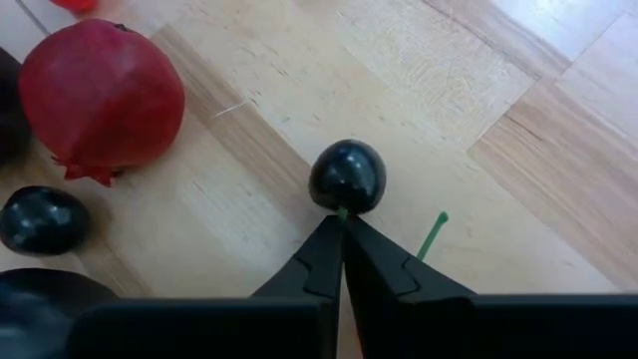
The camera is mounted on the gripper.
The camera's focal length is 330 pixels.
Pick right or left: where is the matte red pomegranate at pixel column 100, row 95 relative to the small glossy black cherry at pixel column 347, row 175 in the photo?
(A) left
(B) right
(A) left
Is the small glossy black cherry at pixel column 347, row 175 too wide to grasp if the fingers open to 50mm?
(A) No
(B) Yes
(A) No
Up or down in the image: which way must the small glossy black cherry at pixel column 347, row 175 move to reach the matte red pomegranate at pixel column 100, row 95?
(A) down
(B) up
(B) up
